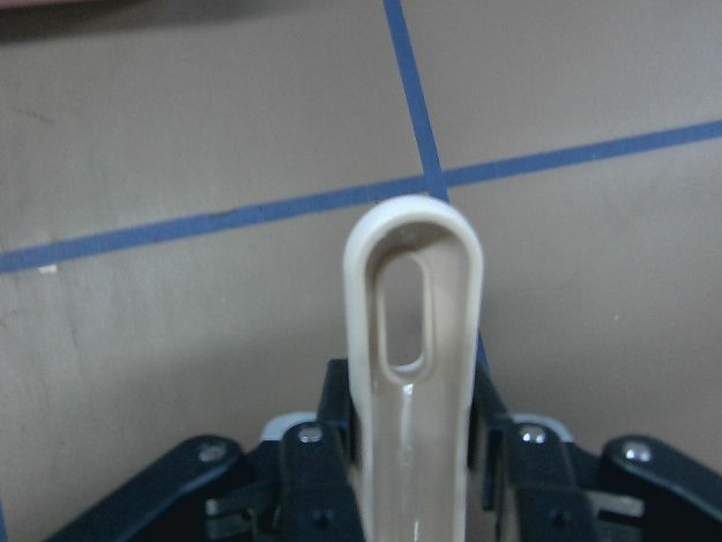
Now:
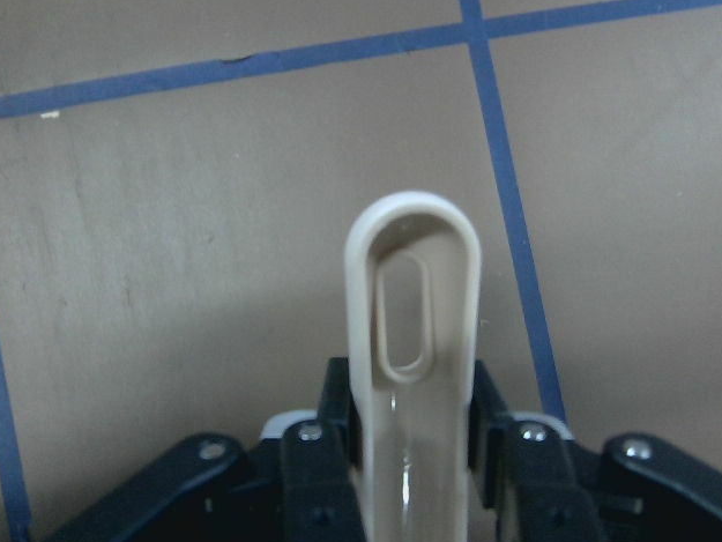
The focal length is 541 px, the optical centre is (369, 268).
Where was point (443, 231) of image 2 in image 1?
moved
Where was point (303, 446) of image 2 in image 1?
on the gripper
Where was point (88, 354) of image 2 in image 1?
out of view
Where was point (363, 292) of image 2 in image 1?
moved
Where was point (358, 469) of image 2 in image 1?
moved
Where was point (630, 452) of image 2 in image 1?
on the gripper
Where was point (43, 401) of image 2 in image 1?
out of view
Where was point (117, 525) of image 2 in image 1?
on the gripper
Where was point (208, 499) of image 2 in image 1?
on the gripper
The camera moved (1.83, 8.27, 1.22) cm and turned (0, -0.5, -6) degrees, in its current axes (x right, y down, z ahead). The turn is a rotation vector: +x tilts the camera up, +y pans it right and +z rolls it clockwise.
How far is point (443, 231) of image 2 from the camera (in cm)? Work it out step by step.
Match in image 1: it moved, so can't triangulate
Depth ≈ 14.0 cm
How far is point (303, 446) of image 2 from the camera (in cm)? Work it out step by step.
Match in image 1: it moves with the camera, so can't triangulate
Depth ≈ 10.5 cm
